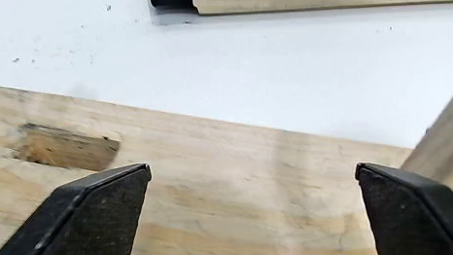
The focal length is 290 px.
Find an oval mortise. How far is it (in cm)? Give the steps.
Pixel: (43, 145)
Opposite edges: (20, 140), (113, 157)
Size in the image = √((113 - 20)² + (157 - 140)²) = 95 px
Physical size ≈ 4.3 cm
Distance from the camera = focal length × physical size / size in the image = 290 × 4.3 / 95 = 13.1 cm
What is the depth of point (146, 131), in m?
0.138
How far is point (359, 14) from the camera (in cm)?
20.5
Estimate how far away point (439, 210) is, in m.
0.062
